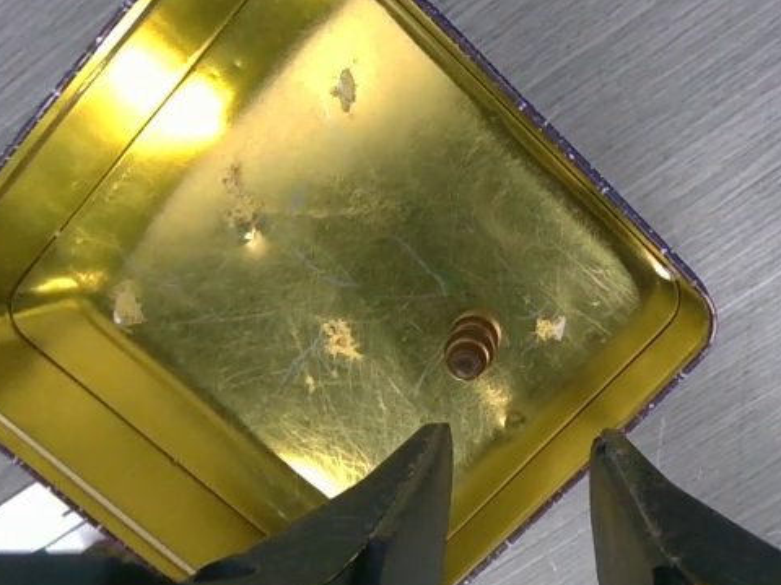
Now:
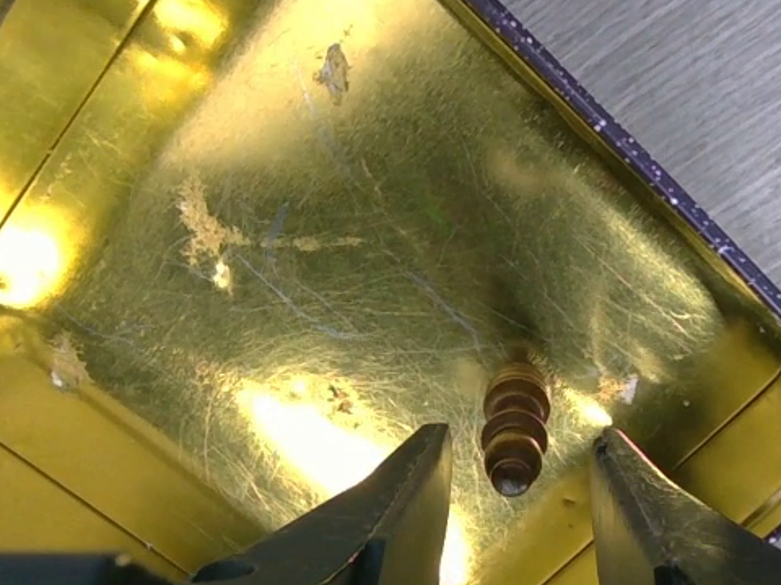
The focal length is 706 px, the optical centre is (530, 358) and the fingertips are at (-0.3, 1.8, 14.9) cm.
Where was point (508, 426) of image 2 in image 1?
[465, 336]
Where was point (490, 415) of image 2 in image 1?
[452, 334]
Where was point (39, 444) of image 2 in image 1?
[96, 373]
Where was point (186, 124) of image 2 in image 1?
[232, 124]
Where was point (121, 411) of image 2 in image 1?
[165, 344]
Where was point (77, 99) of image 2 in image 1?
[153, 107]
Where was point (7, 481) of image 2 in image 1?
[68, 402]
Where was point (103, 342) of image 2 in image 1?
[156, 287]
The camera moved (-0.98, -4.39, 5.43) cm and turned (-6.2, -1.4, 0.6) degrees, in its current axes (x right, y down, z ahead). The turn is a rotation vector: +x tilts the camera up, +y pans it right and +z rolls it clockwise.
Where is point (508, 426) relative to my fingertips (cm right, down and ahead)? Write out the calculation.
Match in image 1: (465, 336)
Lens distortion: small
Corrected for the turn = (465, 336) rotated by (6.2, 1.4, -0.6) degrees = (481, 260)
Shift in y = 260 - 426 = -166 px
Pixels from centre = 260 - 358 = -98 px
Depth = (focal length * move down - pixels from centre * move ahead) / shift = (706 * (-4.39) - (-98) * 5.43) / (-166) = (-3099.34 - (-532.14)) / (-166) = -2567.2 / (-166) = 15.5 cm
Right of the camera = (x - centre x) * depth / focal length = (508 - 530) * 15.5 / 706 = -0.5 cm
Down from the camera = (y - centre y) * depth / focal length = (426 - 358) * 15.5 / 706 = 1.5 cm
From the fingertips = (right, down, depth) - fingertips = (-0.5, 1.5, 15.5) - (-0.3, 1.8, 14.9) = (-0.2, -0.3, 0.6) cm
Would closing now pinch that exact spot? maybe
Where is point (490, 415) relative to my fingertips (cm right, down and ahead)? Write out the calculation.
Match in image 1: (452, 334)
Lens distortion: small
Corrected for the turn = (452, 334) rotated by (6.2, 1.4, -0.6) degrees = (468, 258)
Shift in y = 258 - 415 = -157 px
Pixels from centre = 258 - 358 = -100 px
Depth = (focal length * move down - pixels from centre * move ahead) / shift = (706 * (-4.39) - (-100) * 5.43) / (-157) = (-3099.34 - (-543)) / (-157) = -2556.34 / (-157) = 16.3 cm
Right of the camera = (x - centre x) * depth / focal length = (490 - 530) * 16.3 / 706 = -0.9 cm
Down from the camera = (y - centre y) * depth / focal length = (415 - 358) * 16.3 / 706 = 1.3 cm
From the fingertips = (right, down, depth) - fingertips = (-0.9, 1.3, 16.3) - (-0.3, 1.8, 14.9) = (-0.6, -0.5, 1.4) cm
Would closing now pinch that exact spot? maybe
